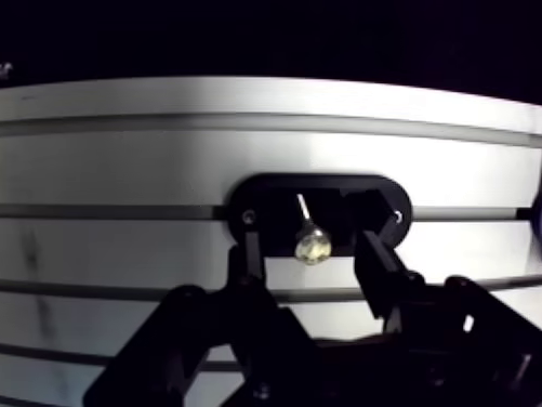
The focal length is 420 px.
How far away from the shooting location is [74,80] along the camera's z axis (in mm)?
206

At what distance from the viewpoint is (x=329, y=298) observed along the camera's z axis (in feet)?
0.813

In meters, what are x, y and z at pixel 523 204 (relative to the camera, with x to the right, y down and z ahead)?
(0.172, 0.000, 0.245)

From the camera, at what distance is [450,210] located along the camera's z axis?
0.247 m

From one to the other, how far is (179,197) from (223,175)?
2.7 cm

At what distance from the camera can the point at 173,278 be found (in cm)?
23.2

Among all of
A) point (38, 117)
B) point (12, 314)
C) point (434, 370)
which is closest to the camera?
point (434, 370)

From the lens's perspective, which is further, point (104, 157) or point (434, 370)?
point (104, 157)

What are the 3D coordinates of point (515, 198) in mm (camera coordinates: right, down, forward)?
(164, -4, 244)

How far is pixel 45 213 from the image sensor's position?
0.728ft

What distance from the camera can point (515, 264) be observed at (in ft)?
0.835

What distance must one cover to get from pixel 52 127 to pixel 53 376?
168 millimetres

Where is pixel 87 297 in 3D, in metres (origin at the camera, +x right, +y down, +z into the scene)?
(-0.112, 0.057, 0.232)

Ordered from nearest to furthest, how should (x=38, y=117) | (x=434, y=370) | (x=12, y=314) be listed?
(x=434, y=370) → (x=38, y=117) → (x=12, y=314)

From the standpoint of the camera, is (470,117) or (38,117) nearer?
(38,117)

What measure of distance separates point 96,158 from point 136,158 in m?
0.023

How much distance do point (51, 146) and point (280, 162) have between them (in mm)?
130

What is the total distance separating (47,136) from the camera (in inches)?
8.20

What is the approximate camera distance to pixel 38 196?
0.703ft

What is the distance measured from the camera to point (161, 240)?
0.745ft

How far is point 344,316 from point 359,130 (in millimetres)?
112

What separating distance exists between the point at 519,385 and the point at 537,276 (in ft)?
0.721
